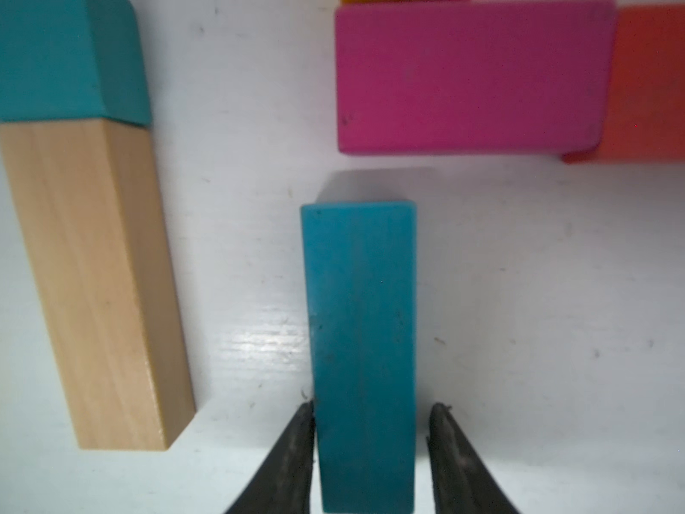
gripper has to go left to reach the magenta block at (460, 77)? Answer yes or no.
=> No.
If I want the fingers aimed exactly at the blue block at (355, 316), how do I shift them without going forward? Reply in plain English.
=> Aligning the claw with the blue block at (355, 316) in the gripper's own frame takes 1 centimetre left and 4 centimetres up.
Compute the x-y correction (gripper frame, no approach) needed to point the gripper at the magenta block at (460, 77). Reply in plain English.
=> To center the magenta block at (460, 77) on the tool axis, the gripper moves 2 centimetres right and 9 centimetres up.
